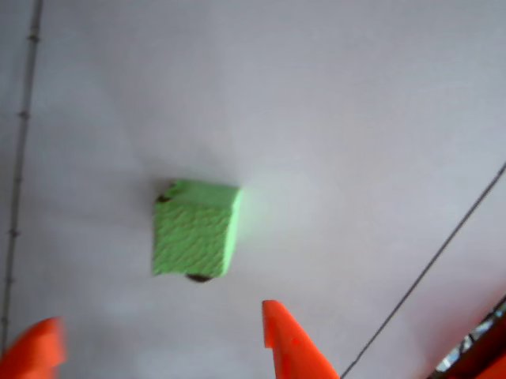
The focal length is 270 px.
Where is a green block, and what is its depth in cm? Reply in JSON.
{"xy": [195, 213], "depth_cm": 10.7}
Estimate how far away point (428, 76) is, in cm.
11.3
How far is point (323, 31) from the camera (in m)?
0.11
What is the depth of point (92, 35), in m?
0.12
